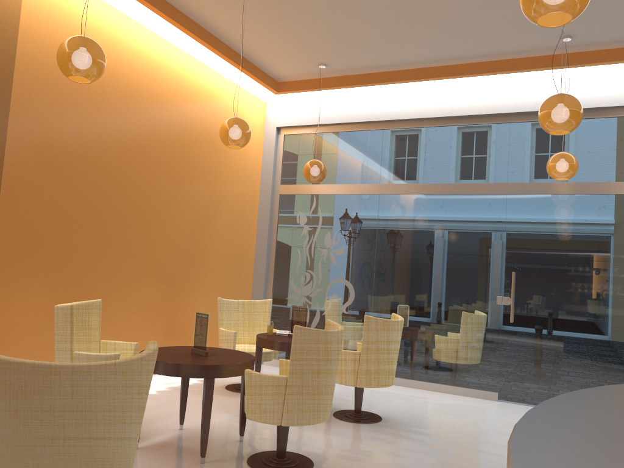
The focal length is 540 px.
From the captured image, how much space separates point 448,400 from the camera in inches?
248

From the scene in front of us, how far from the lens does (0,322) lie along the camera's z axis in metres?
4.43

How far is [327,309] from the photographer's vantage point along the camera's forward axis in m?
7.50

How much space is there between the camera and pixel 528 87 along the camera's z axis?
657cm

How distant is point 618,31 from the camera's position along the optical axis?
5429 mm

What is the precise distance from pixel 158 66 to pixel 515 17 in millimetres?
3786

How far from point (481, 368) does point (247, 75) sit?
4704mm

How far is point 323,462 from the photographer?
393cm

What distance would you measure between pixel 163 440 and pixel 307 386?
1392 millimetres

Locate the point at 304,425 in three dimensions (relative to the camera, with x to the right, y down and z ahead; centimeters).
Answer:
(-5, 127, 360)

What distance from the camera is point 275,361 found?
25.5 feet

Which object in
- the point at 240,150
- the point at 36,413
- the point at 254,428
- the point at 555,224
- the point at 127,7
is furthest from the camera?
the point at 240,150

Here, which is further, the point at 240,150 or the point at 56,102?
the point at 240,150

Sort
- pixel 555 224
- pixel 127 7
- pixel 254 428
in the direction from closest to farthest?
1. pixel 254 428
2. pixel 127 7
3. pixel 555 224

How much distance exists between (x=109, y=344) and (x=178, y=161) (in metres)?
2.55

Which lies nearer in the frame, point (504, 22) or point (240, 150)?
point (504, 22)

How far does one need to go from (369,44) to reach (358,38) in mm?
188

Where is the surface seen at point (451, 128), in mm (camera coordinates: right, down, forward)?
(1814, -1363, 7009)

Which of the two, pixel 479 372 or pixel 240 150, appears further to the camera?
pixel 240 150

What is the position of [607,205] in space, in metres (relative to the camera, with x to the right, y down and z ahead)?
(3.37, -0.32, 6.16)

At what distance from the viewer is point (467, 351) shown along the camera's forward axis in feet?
21.9

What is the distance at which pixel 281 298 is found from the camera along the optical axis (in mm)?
7824

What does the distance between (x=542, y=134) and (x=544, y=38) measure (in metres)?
1.26
